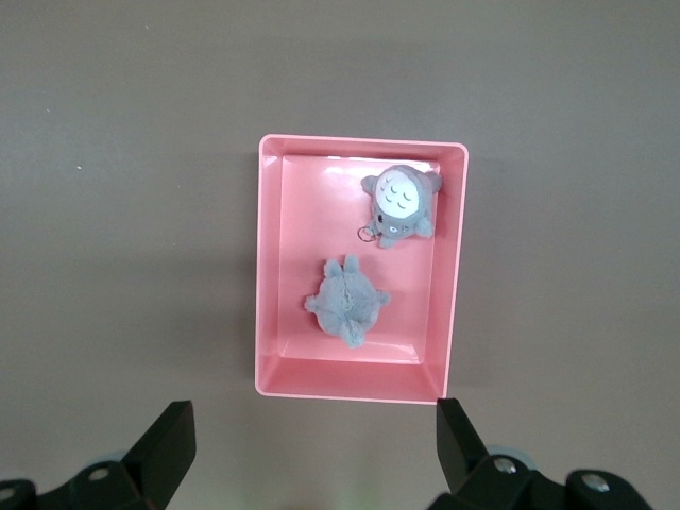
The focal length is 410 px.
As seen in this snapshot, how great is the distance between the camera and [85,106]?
1.855 feet

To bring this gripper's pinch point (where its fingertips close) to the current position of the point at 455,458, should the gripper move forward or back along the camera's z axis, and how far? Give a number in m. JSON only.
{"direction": "back", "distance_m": 0.040}

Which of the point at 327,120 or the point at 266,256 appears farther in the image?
the point at 327,120

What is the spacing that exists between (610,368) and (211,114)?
0.682 meters

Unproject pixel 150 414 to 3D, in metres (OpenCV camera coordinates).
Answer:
(-0.297, 0.245, 0.631)

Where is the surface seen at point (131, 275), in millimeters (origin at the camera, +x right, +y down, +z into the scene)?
(-310, 28, 599)

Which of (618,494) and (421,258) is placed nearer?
(618,494)

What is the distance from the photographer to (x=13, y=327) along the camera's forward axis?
0.615m

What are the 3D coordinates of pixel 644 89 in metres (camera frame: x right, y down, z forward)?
(0.404, -0.223, 0.545)

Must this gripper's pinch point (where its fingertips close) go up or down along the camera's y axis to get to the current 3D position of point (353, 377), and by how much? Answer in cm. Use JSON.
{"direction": "down", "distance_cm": 10.8}

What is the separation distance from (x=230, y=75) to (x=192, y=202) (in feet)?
0.593

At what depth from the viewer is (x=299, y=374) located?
0.570 m

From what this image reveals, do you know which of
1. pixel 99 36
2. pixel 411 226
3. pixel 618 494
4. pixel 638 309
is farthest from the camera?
pixel 638 309

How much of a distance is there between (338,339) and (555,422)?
1.158 feet

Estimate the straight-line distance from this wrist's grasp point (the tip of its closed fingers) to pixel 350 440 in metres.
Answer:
0.516

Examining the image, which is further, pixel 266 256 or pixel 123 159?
pixel 123 159

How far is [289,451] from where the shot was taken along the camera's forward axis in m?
0.634

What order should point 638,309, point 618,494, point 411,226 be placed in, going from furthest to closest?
point 638,309 → point 411,226 → point 618,494

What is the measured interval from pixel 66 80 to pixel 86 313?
13.09 inches

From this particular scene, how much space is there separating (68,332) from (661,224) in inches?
34.49

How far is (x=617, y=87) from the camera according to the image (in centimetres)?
54.5

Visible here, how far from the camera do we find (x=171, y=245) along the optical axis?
1.942 feet

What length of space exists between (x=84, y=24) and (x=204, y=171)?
0.249 metres

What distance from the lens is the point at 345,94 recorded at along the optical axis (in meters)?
0.556

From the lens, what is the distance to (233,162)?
0.572 m

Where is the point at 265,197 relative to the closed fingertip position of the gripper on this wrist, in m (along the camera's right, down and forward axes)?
(-0.083, -0.132, 0.335)

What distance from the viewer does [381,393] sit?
1.741 ft
